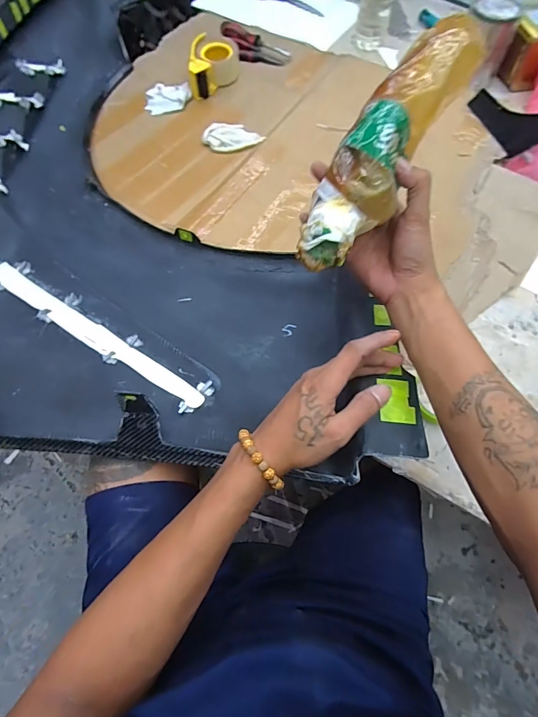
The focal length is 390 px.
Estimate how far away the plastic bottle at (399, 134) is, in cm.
35.3
